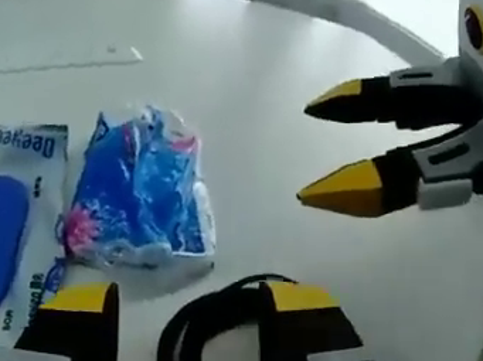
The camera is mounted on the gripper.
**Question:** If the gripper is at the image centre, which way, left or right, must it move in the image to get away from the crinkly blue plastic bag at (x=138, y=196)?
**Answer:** right

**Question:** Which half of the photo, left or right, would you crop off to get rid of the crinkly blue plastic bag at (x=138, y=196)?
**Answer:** left

